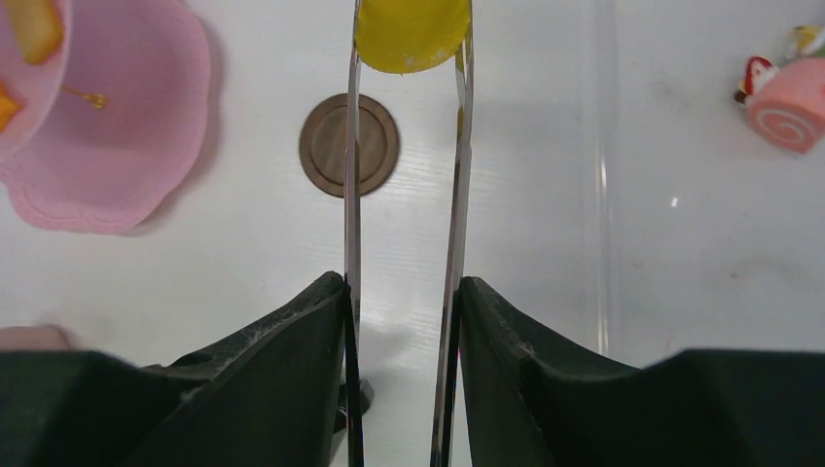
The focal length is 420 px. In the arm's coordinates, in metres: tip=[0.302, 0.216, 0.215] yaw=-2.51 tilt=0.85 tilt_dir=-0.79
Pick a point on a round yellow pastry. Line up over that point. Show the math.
Round yellow pastry: at (412, 34)
Going straight down, the gripper lands at: (446, 245)
Error right in the picture ~ 0.005 m (as if seen from straight overhead; perspective puts the point's pixel left of the landing spot)
Error up in the picture ~ 0.086 m
Picture right, in the arm's axes = (cos(yaw), sin(yaw)) = (cos(-2.51), sin(-2.51)) = (-0.807, -0.590)
Picture up, in the arm's axes = (-sin(yaw), cos(yaw)) = (0.590, -0.807)
Move = error right * picture right + error up * picture up = 0.005 * (-0.807, -0.590) + 0.086 * (0.590, -0.807) = (0.047, -0.072) m
Target = tip + move = (0.302, 0.216) + (0.047, -0.072) = (0.349, 0.144) m
Distance to move = sqrt(0.047**2 + (-0.072)**2) = 0.086 m
Lined up already (within 0.02 m)? 0.086 >= 0.02, so no
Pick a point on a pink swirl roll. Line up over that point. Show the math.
Pink swirl roll: at (784, 107)
Going straight down, the gripper lands at: (446, 245)
Error right in the picture ~ 0.224 m
Error up in the picture ~ 0.096 m
Picture right, in the arm's axes = (cos(yaw), sin(yaw)) = (cos(-2.51), sin(-2.51)) = (-0.807, -0.590)
Picture up, in the arm's axes = (-sin(yaw), cos(yaw)) = (0.590, -0.807)
Move = error right * picture right + error up * picture up = 0.224 * (-0.807, -0.590) + 0.096 * (0.590, -0.807) = (-0.124, -0.210) m
Target = tip + move = (0.302, 0.216) + (-0.124, -0.210) = (0.178, 0.006) m
Distance to move = sqrt((-0.124)**2 + (-0.210)**2) = 0.244 m
Lined up already (within 0.02 m)? 0.244 >= 0.02, so no
